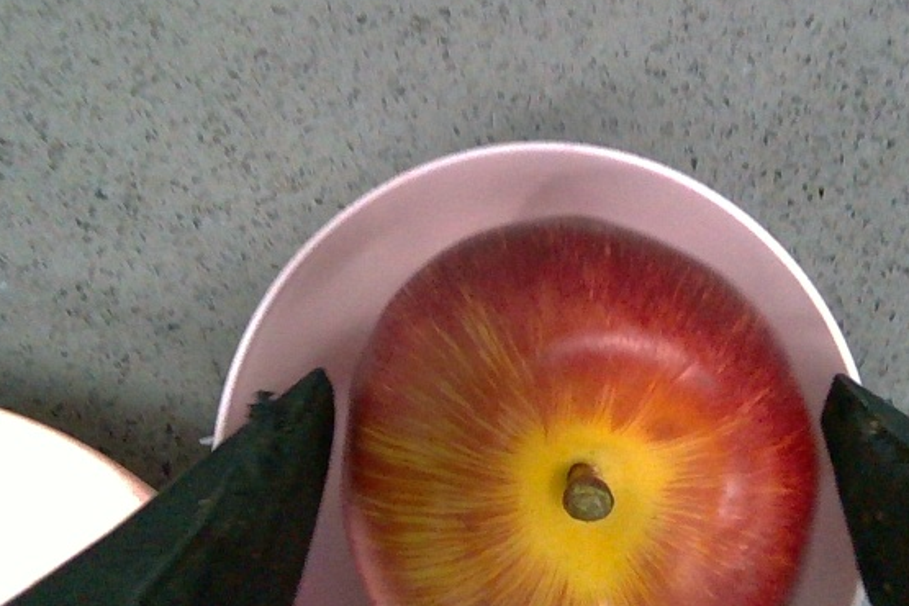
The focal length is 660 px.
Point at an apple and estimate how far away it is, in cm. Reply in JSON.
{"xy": [582, 490], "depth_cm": 8.3}
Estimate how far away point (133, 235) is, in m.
0.174
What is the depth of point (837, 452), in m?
0.094
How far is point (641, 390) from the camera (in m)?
0.086
